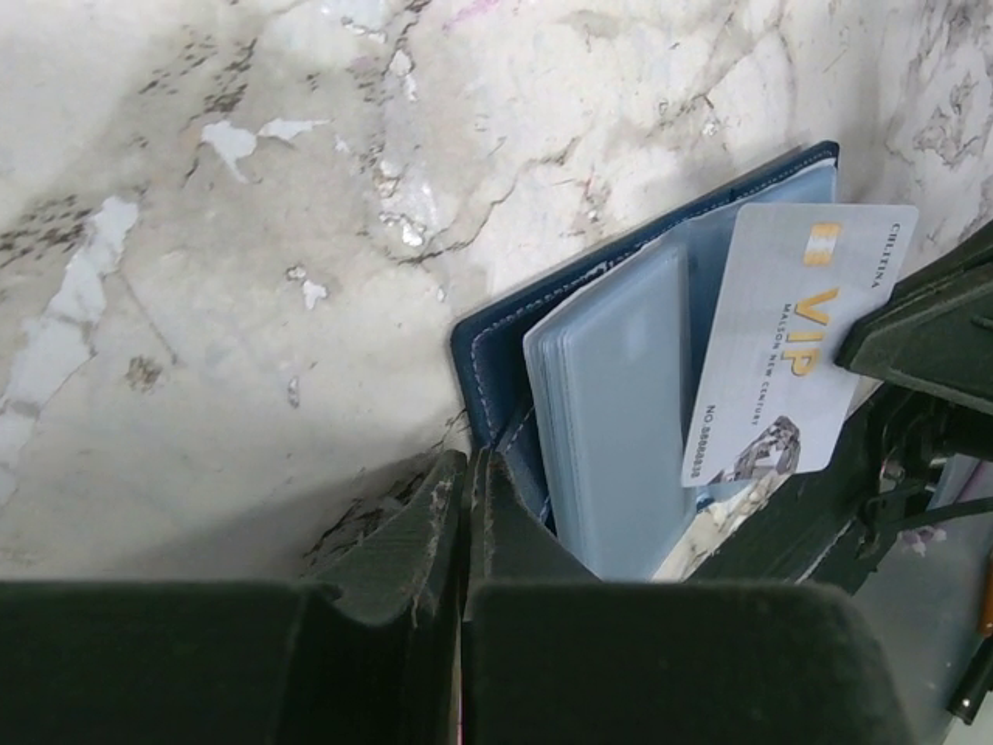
Is the arm lined up on the pale VIP credit card at 788,349, give or take 35 millimetres?
No
If the hand keeps moving straight where it points, how far until the fingertips are level with the pale VIP credit card at 788,349 (millimetres)?
45 millimetres more.
